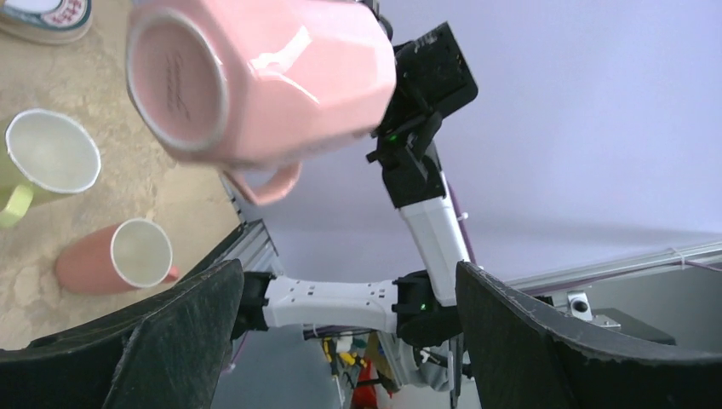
Which way the pink mug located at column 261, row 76 moves to reach the cup, left or right in the image: left.
the cup is the destination; in depth from the camera, the pink mug goes farther
The answer for where the pink mug is vertically in the image relative to the cup is up.
